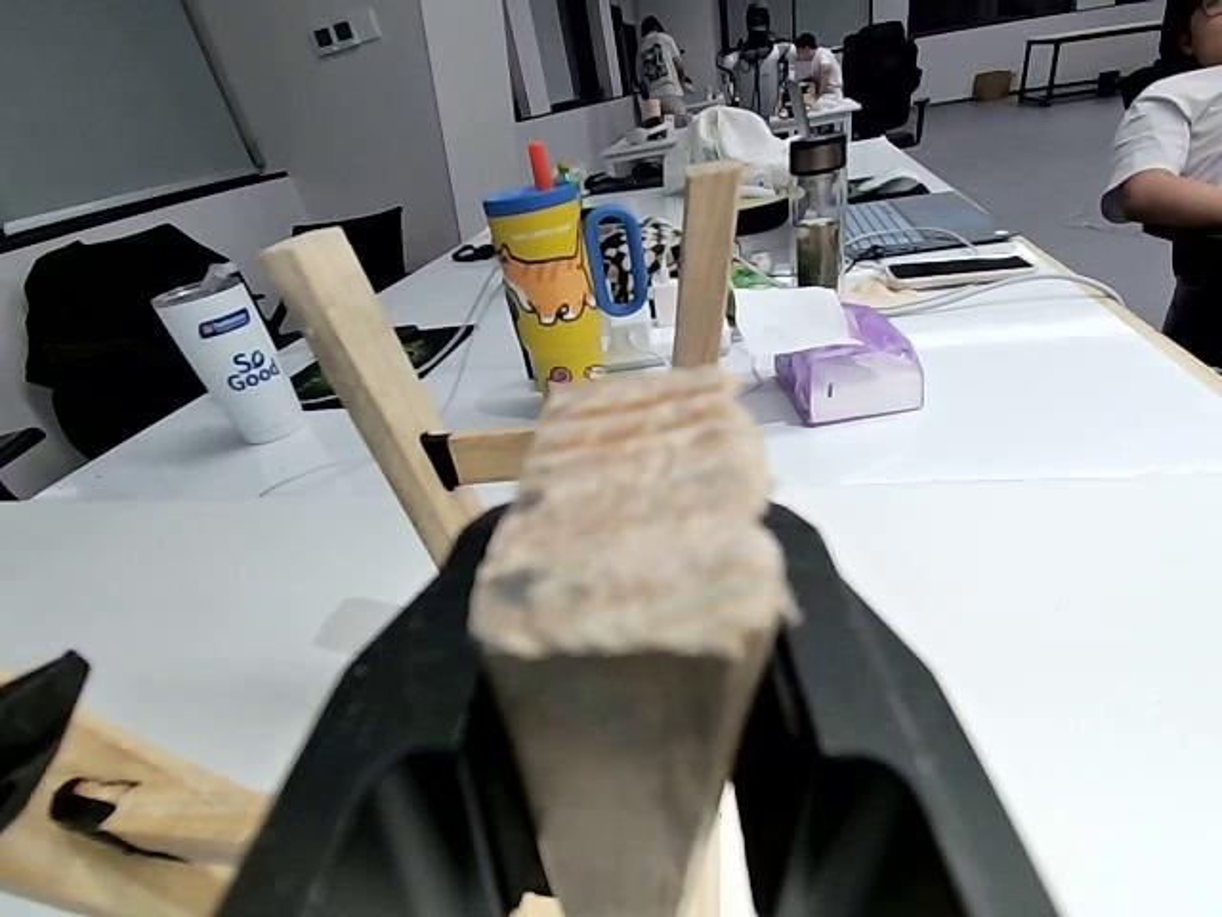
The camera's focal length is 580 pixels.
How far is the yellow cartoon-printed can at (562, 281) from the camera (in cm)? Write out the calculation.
Actual span ≈ 9.0 cm
Endpoints: (506, 296), (603, 272)
Apparent span = √((603 − 506)² + (296 − 272)²) = 100 px
Depth = focal length × actual span / apparent span = 580 × 9.0 / 100 = 52.2 cm
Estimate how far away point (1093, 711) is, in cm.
25.0
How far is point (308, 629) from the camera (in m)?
0.379
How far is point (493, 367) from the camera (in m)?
0.737
